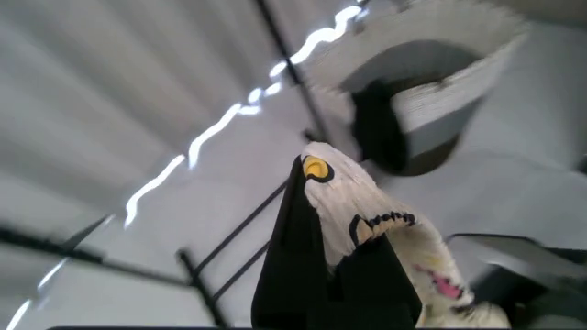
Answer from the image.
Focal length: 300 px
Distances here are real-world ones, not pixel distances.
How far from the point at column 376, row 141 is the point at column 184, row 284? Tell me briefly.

I'd say 849 mm.

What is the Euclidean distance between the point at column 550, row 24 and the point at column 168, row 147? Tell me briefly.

My estimate is 1684 mm.

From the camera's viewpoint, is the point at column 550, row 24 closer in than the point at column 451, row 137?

No

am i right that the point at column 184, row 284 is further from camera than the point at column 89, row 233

No

